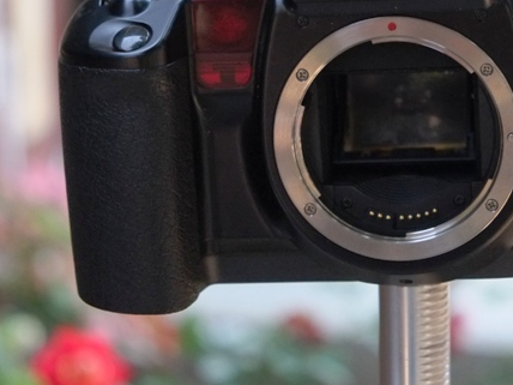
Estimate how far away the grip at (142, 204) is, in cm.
45.8
